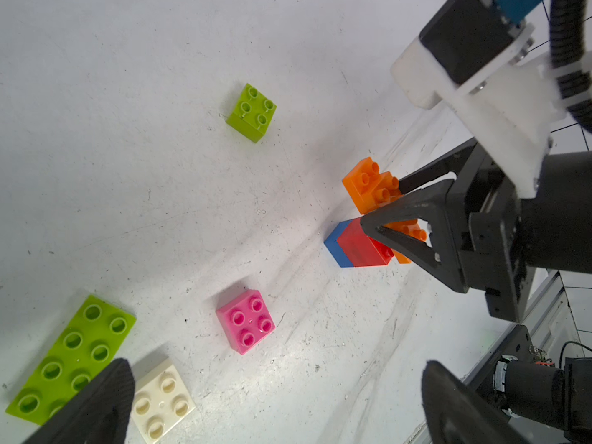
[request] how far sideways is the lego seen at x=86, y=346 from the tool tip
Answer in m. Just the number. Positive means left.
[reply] 0.112
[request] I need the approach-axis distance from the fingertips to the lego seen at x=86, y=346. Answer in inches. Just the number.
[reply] 2.0
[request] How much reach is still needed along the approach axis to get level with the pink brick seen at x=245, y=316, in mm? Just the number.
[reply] 88
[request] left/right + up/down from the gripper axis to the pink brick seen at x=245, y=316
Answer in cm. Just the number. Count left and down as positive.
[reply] (2.5, 6.5)
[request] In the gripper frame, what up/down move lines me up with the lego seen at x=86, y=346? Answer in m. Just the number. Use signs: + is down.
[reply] 0.050
